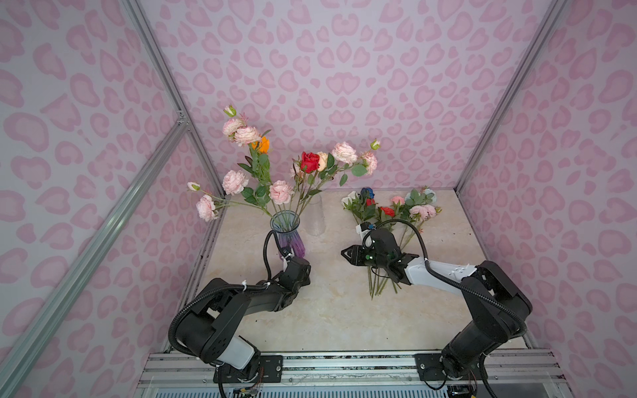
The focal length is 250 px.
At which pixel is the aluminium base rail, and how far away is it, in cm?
(501, 367), 75.6 cm
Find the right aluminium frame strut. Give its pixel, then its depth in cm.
(554, 8), 70.8 cm
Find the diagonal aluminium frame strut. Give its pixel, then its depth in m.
(178, 131), 0.885 m
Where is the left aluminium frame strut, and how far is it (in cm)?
(134, 7), 69.3 cm
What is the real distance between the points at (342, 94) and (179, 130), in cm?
60.4
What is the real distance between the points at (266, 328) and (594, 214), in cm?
99.5
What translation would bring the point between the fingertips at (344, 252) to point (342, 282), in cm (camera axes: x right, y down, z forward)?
-0.3, 11.6, 3.2
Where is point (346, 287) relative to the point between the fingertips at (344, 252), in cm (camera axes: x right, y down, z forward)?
1.0, 13.4, 2.1
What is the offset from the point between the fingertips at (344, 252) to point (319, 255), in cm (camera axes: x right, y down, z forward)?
-9.4, 3.0, 10.7
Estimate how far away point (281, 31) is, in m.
0.778
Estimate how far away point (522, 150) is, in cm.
88.1
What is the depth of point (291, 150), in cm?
109.9
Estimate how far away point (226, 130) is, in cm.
73.8
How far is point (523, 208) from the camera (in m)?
0.892
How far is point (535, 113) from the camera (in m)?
0.818
